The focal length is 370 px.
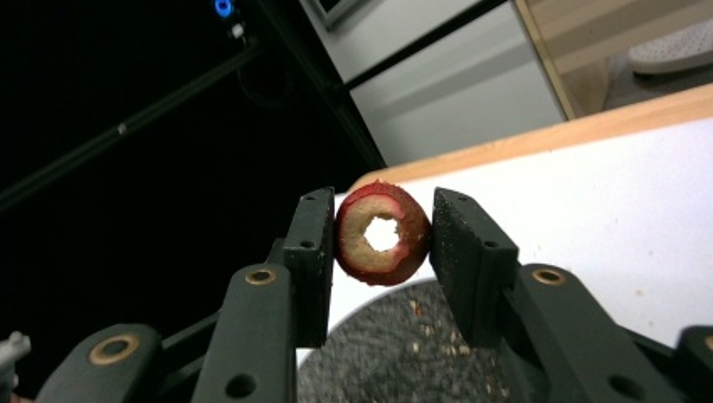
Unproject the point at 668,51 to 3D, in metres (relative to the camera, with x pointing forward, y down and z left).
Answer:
(1.707, -0.713, -1.478)

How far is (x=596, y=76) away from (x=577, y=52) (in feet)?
1.285

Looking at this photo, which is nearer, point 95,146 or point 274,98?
point 95,146

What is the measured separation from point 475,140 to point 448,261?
180.9 cm

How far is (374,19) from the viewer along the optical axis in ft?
5.401

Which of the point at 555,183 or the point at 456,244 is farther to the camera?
the point at 555,183

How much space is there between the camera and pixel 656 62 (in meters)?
1.737

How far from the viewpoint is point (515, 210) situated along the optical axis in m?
0.329

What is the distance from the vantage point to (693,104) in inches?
12.64

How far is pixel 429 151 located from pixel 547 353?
1957mm

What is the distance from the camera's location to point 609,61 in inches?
71.21

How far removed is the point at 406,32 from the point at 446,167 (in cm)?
130.0

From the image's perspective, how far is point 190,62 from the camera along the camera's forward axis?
4.574 feet

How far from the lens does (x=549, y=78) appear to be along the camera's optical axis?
147.2 centimetres

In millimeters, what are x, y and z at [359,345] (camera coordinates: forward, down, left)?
(283, 111, -3)

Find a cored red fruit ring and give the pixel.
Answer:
[357, 252]

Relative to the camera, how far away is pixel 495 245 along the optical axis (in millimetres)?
77

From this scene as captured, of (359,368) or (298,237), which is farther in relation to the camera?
(359,368)
